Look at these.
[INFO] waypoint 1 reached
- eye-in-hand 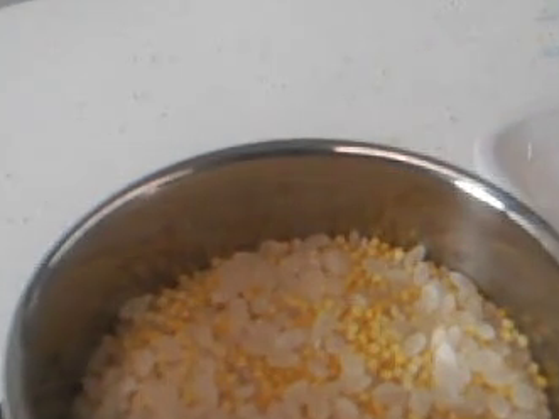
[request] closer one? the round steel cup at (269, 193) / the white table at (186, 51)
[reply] The round steel cup.
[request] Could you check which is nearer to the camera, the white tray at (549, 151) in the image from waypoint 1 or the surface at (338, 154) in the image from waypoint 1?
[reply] The surface at (338, 154) in the image from waypoint 1.
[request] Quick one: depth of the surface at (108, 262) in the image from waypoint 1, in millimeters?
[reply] Around 112 millimeters.
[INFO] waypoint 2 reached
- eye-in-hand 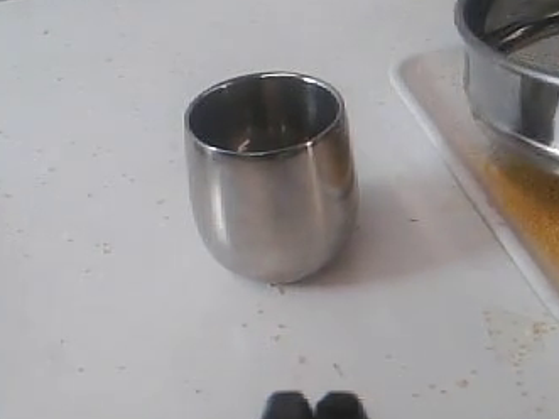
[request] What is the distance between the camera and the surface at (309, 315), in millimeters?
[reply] Around 354 millimeters.
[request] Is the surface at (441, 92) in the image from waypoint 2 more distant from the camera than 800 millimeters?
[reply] Nope.
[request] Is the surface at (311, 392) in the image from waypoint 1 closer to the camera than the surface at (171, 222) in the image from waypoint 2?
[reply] Yep.
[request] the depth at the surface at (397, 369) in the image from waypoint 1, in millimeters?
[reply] Around 105 millimeters.
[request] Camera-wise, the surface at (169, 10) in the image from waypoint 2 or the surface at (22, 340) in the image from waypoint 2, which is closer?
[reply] The surface at (22, 340) in the image from waypoint 2.
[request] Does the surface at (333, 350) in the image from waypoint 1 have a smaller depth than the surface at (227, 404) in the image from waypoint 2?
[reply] Yep.
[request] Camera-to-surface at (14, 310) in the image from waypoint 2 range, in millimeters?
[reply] Around 375 millimeters.
